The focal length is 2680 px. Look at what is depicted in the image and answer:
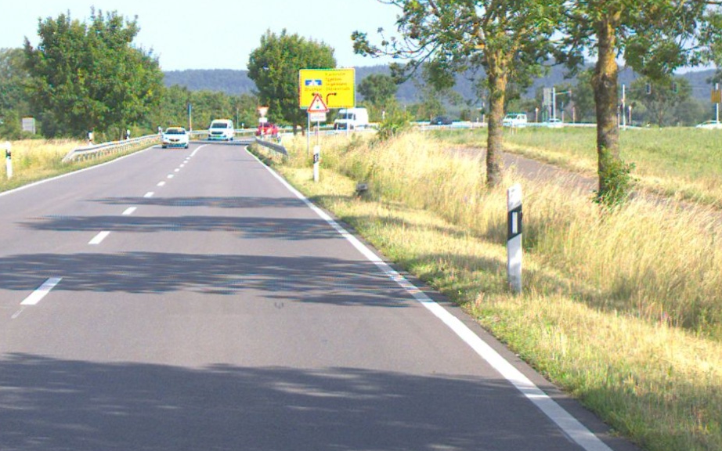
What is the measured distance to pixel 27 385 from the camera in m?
15.5

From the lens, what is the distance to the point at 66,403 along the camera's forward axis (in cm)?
1454

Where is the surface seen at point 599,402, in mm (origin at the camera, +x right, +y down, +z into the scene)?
(1312, 968, 14851)

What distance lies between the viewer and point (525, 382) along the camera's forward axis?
15901 mm

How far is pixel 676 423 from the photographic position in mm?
13437

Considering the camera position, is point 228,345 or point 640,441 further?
point 228,345

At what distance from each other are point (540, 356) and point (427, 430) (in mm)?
4275

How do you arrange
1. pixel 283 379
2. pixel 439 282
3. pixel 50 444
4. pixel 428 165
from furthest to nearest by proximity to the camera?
1. pixel 428 165
2. pixel 439 282
3. pixel 283 379
4. pixel 50 444

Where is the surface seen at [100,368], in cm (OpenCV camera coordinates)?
(-161, 88, 1660)

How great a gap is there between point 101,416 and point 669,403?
302cm

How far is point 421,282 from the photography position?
1017 inches

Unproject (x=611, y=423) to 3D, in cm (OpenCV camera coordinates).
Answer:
(129, 101, 1387)

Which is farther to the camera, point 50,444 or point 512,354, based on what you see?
point 512,354

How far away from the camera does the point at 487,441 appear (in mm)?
13036

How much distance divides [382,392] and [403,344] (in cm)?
332

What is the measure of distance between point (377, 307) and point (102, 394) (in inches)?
289

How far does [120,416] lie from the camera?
1400 centimetres

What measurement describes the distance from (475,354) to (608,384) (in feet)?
8.56

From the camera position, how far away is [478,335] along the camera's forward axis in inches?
760

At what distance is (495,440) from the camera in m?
13.0

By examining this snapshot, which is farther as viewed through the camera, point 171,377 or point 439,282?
point 439,282

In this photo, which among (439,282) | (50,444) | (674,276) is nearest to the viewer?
(50,444)

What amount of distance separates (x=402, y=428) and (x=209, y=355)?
165 inches
